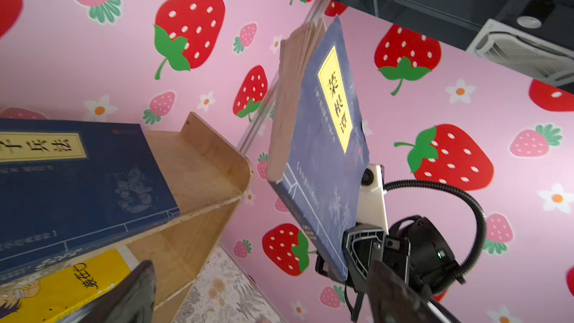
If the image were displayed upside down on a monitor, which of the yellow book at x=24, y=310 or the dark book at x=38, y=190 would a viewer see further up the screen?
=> the yellow book
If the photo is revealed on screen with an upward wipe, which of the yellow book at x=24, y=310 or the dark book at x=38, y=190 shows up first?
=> the yellow book
